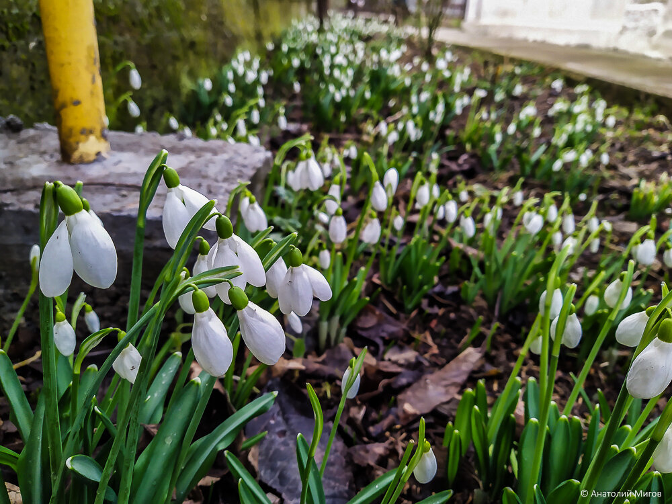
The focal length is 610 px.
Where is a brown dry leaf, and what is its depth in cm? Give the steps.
Location: (437, 386)
Edge pixels: (399, 416), (482, 351)
Span in pixels = sqrt((482 - 399)^2 + (416 - 351)^2) = 105 px
Physical span ≈ 6.2 cm
Distance from the camera = focal length * physical span / span in pixels = 610 * 6.2 / 105 = 36.0 cm
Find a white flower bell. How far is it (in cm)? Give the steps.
Location: (76, 249)
Edge pixels: (63, 292), (74, 190)
Span in pixels = sqrt((74 - 63)^2 + (292 - 190)^2) = 103 px
Physical span ≈ 2.7 cm
Distance from the camera = focal length * physical span / span in pixels = 610 * 2.7 / 103 = 16.0 cm
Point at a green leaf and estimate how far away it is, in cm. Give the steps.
Location: (159, 390)
Edge pixels: (144, 423), (177, 351)
Span in pixels = sqrt((177 - 144)^2 + (423 - 351)^2) = 79 px
Physical span ≈ 3.4 cm
Distance from the camera = focal length * physical span / span in pixels = 610 * 3.4 / 79 = 26.3 cm
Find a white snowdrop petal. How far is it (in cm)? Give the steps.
Location: (92, 250)
Edge pixels: (77, 212), (105, 288)
Span in pixels = sqrt((105 - 77)^2 + (288 - 212)^2) = 81 px
Physical span ≈ 2.2 cm
Distance from the camera = focal length * physical span / span in pixels = 610 * 2.2 / 81 = 16.6 cm
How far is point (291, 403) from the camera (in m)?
0.33
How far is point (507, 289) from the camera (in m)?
0.42
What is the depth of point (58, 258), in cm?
16.1
